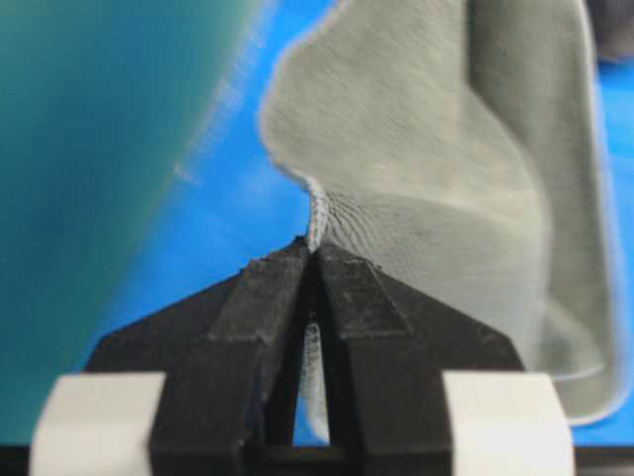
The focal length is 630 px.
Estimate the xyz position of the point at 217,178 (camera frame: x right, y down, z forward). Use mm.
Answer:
(-89, -57, 638)

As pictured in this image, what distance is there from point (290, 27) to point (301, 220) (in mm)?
296

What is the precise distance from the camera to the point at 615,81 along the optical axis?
677mm

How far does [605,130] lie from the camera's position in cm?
63.6

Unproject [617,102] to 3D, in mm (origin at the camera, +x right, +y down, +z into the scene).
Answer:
(327, -138, 658)

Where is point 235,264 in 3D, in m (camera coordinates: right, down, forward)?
(-0.064, 0.028, 0.576)

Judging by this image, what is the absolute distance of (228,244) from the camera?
1.934 ft

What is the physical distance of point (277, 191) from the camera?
24.45 inches

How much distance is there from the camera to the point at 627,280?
0.537 metres

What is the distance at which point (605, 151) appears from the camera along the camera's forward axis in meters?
0.620

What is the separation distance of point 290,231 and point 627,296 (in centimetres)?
29.7

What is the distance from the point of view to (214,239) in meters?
0.594

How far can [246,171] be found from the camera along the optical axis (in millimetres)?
641

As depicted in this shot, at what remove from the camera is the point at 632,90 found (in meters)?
0.667
